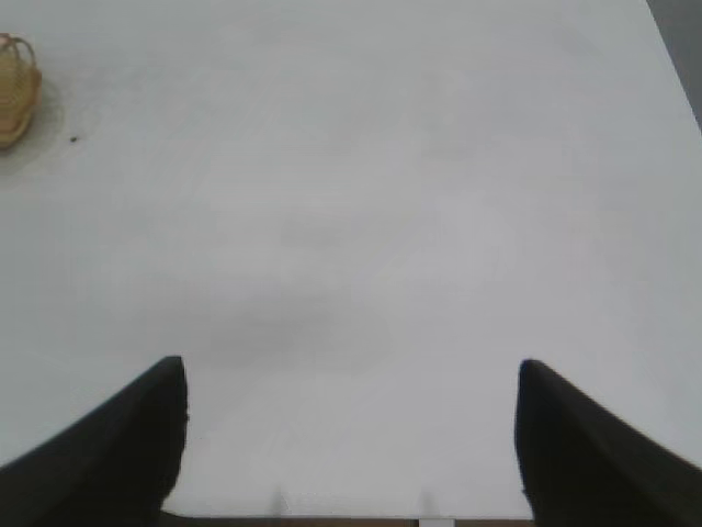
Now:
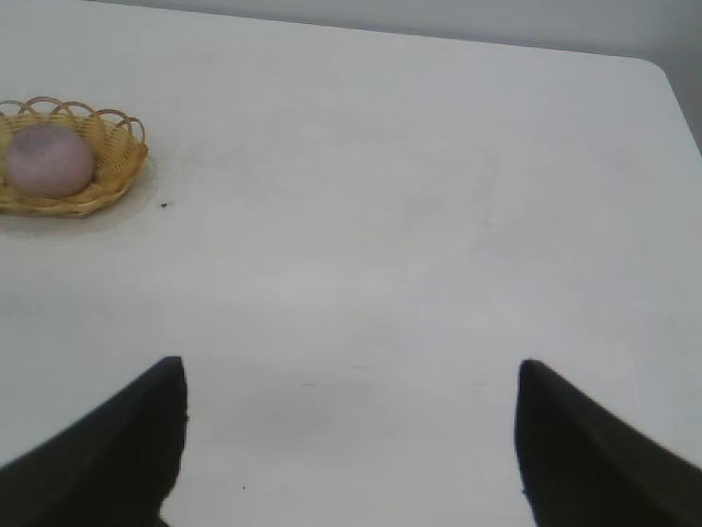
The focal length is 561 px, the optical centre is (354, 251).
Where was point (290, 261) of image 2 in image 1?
[226, 191]
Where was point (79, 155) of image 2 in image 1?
out of view
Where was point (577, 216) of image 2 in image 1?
[533, 105]
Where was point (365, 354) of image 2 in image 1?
[319, 284]
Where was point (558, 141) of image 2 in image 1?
[509, 18]
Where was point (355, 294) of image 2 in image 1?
[303, 220]
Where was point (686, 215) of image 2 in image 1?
[645, 92]
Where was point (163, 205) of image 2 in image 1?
[74, 140]
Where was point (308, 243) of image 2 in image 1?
[244, 167]
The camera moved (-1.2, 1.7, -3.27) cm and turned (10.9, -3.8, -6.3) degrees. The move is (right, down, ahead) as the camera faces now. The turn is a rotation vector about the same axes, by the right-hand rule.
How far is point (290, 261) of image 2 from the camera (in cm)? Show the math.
In image 1: (226, 191)
Lens distortion: small
Corrected for the turn = (226, 191) rotated by (-10.9, 3.8, 6.3) degrees = (266, 287)
Shift in y = 287 - 261 = 26 px
Pixels from centre = 287 - 251 = 36 px
Depth = (focal length · move down - pixels from centre · move ahead) / shift = (561 · 1.7 - 36 · (-3.27)) / 26 = (953.7 - (-117.72)) / 26 = 1071.42 / 26 = 41.2 cm
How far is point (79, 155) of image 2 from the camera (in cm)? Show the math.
In image 1: out of view, so can't triangulate
Depth by eye ≈ 44.0 cm
